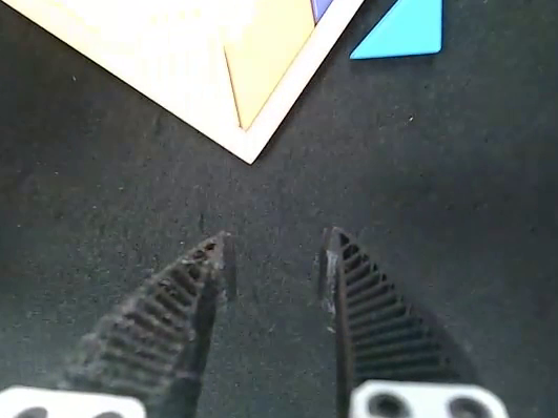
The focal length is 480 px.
Which would the camera see as farther away: the light blue triangle @ (411,20) or the spot at (477,223)?
The spot at (477,223)
Does the spot at (212,139) lie beyond 11 cm of the camera?
Yes
Estimate, in the real 3D scene, the distance from the light blue triangle @ (411,20) to the spot at (346,125).
4.7 cm
Please report the distance between the lens and the spot at (243,160).
20.4 cm
Are the camera and the spot at (346,125) separated by more than 9 cm?
Yes
